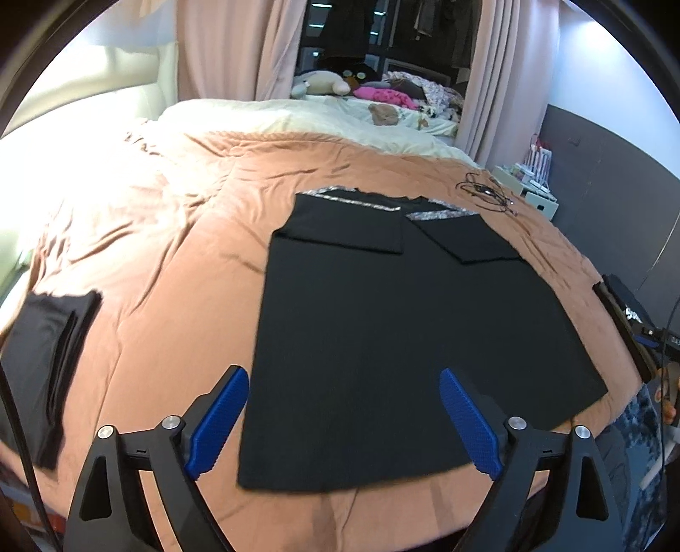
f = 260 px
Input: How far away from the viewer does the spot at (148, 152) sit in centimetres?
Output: 54.4
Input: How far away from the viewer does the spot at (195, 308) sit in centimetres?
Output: 31.4
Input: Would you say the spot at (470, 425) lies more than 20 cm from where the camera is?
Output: No
